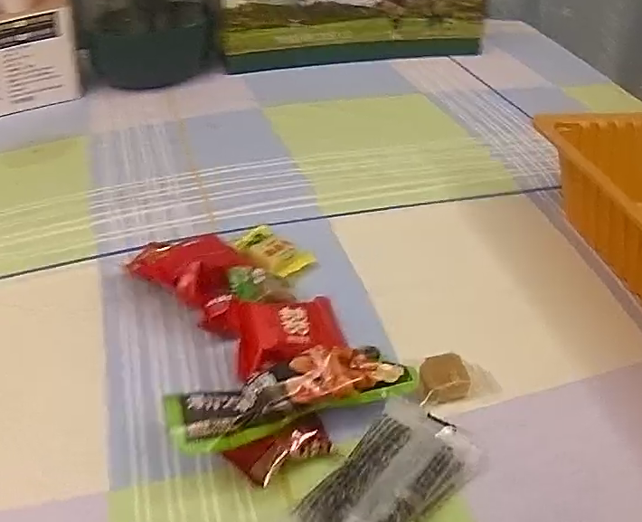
Measured from the camera, the closer of pixel (121, 71) and pixel (333, 155) is pixel (333, 155).
Looking through the camera, pixel (155, 115) is about 567 millimetres away.
The real-world distance between pixel (514, 212) and pixel (19, 435) is approximately 341 millimetres.
Relative to the camera, pixel (545, 485) sits at a depth of 277 millimetres.
